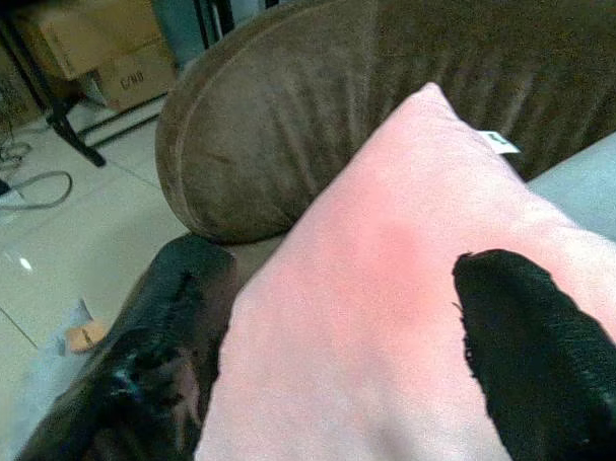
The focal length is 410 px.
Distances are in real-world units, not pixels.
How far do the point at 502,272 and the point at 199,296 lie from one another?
0.199 ft

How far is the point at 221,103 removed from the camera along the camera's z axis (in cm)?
54.6

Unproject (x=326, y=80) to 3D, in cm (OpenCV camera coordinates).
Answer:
(2.5, -20.1, 54.8)

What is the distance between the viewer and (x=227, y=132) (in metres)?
0.556

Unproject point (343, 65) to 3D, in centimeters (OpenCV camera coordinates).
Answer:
(4.7, -21.9, 54.1)

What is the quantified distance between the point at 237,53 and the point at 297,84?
89 millimetres

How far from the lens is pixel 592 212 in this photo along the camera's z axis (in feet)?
1.003

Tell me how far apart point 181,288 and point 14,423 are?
0.657 metres

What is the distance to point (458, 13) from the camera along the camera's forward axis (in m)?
0.488

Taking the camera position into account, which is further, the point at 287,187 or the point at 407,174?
the point at 287,187

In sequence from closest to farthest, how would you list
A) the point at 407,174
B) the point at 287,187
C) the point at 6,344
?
the point at 407,174
the point at 287,187
the point at 6,344

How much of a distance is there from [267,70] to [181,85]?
0.123 m

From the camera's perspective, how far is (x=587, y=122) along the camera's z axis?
0.429 m

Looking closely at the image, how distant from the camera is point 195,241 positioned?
0.286 ft

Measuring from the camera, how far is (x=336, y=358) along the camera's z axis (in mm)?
254

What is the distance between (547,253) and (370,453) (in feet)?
0.452

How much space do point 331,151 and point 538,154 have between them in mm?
261

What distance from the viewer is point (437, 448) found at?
0.637 ft

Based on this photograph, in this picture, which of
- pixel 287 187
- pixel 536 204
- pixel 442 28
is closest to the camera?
pixel 536 204

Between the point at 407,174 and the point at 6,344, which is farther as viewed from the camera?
the point at 6,344

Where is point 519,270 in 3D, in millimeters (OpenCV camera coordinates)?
(43, 8, 83)

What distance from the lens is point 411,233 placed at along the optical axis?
24.9 cm
